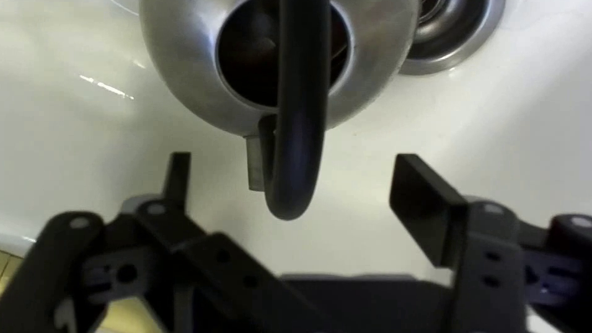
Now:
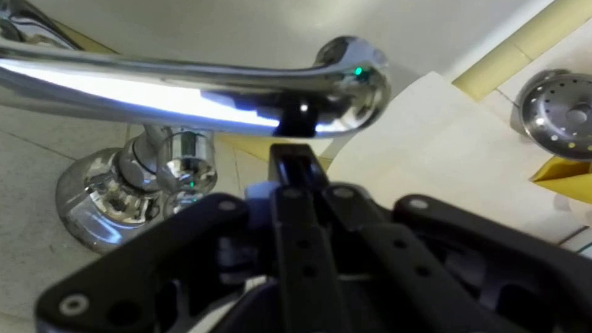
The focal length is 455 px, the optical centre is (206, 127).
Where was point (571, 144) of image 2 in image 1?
out of view
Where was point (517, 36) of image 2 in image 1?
out of view
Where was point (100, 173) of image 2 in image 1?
out of view
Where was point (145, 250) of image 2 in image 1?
on the gripper
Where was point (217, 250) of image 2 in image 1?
on the gripper
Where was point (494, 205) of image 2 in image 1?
out of view
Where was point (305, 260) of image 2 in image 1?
on the gripper
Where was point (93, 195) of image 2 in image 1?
out of view
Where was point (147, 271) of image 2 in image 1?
on the gripper
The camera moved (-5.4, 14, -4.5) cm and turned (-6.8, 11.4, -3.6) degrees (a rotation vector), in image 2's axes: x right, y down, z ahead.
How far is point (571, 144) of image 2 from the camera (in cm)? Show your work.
In image 1: out of view, so can't triangulate
Depth by eye ~ 39.5 cm
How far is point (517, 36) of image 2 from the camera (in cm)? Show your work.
In image 1: out of view, so can't triangulate
Depth by eye ~ 38.5 cm
